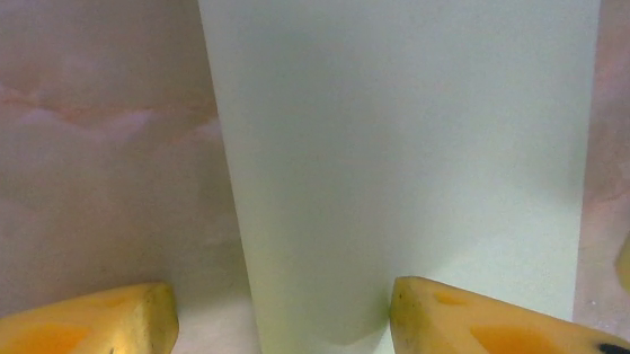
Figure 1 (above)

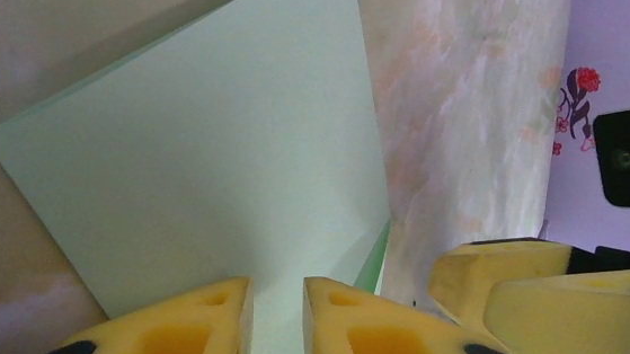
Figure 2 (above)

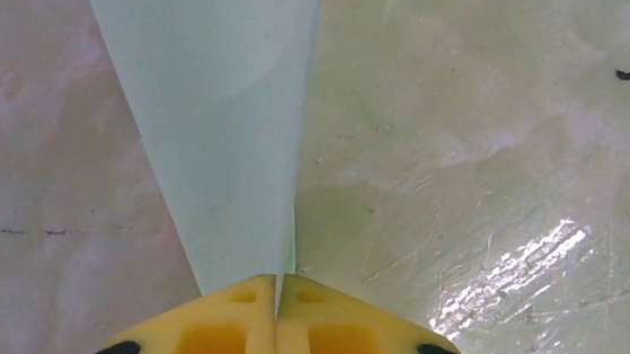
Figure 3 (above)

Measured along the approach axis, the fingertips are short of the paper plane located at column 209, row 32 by 4.1 centimetres.
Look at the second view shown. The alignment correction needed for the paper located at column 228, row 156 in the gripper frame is 1.0 centimetres to the left and 2.3 centimetres up.
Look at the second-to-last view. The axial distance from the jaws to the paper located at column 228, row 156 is 1.0 centimetres.
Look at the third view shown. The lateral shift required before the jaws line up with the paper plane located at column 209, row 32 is 1.8 centimetres to the left.
